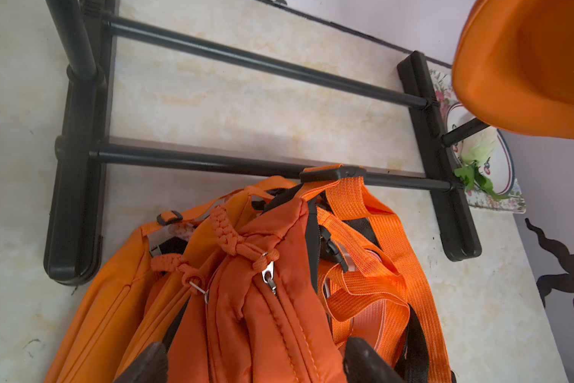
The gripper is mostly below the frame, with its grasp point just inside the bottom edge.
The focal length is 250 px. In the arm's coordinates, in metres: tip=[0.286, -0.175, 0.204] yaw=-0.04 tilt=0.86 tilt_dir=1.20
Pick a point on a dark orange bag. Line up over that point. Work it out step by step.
Dark orange bag: pixel (264, 330)
Going straight down, the gripper lands at: (218, 340)
Offset right in the image ≈ 0.023 m
Offset up in the image ≈ 0.005 m
Image right, in the arm's axes = (cos(yaw), sin(yaw)) = (cos(-0.04), sin(-0.04)) = (0.999, -0.040)
Image up, in the arm's axes = (-sin(yaw), cos(yaw)) = (0.040, 0.999)
Move = offset right · image right + offset up · image up = 0.023 · (0.999, -0.040) + 0.005 · (0.040, 0.999) = (0.023, 0.004) m
Target = tip + move = (0.286, -0.175) + (0.023, 0.004) = (0.309, -0.171) m
Distance to move = √(0.023² + 0.004²) = 0.023 m
Already lined up (within 0.02 m)? 0.023 ≥ 0.02, so no
